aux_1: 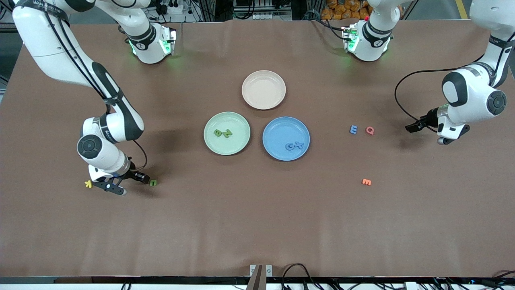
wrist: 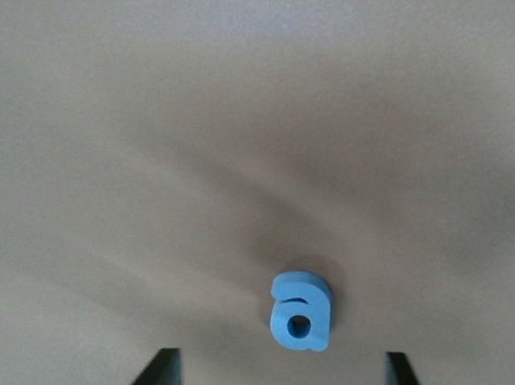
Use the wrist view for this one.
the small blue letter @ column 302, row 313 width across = 0.023 meters
